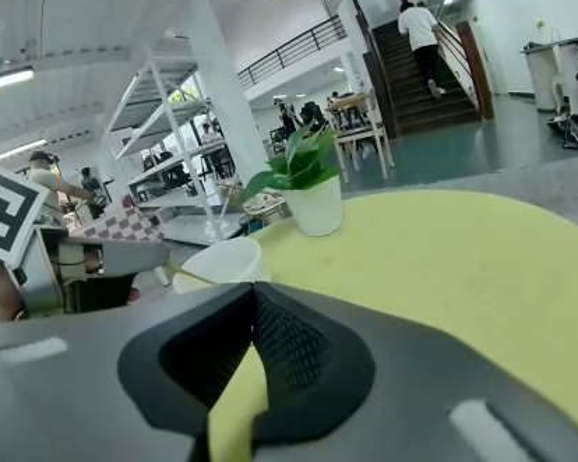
(1) Give the depth of the spot at pixel (71, 133) relative to the camera.
A. 1.94 m
B. 2.90 m
Solution: B.
(2) Could you check which is nearer to the camera, the spot at pixel (288, 41) or the spot at pixel (404, 144)?
A. the spot at pixel (288, 41)
B. the spot at pixel (404, 144)
Solution: B.
(3) Of the spot at pixel (97, 166) and the spot at pixel (440, 145), which has the smaller depth?
A. the spot at pixel (440, 145)
B. the spot at pixel (97, 166)
Solution: A.
(4) i need the depth for the spot at pixel (90, 152)
A. 3.35 m
B. 1.84 m
C. 0.55 m
D. 1.01 m
Solution: A.
(5) How far is the spot at pixel (90, 152) away from the spot at pixel (71, 133)?
A. 0.34 m
B. 1.26 m
C. 0.65 m
D. 2.44 m
Solution: C.
(6) Estimate depth: the spot at pixel (249, 16).
A. 4.27 m
B. 2.33 m
Solution: A.
(7) Between the spot at pixel (249, 16) and the spot at pixel (288, 41), how far is it?
A. 1.62 m
B. 0.93 m
C. 2.80 m
D. 4.86 m
Solution: A.
